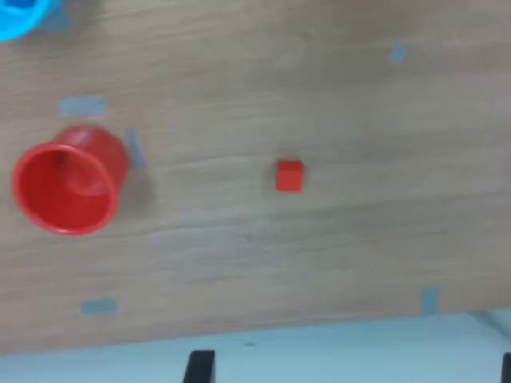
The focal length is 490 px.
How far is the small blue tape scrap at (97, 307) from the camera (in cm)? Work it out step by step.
Physical span ≈ 4.4 cm
Opposite edges: (81, 309), (116, 305)
Span in the image = √((116 - 81)² + (309 - 305)²) = 35 px
Distance = focal length × physical span / span in the image = 490 × 4.4 / 35 = 61.6 cm
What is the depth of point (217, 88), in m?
0.473
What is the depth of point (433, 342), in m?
0.590
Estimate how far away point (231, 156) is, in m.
0.507
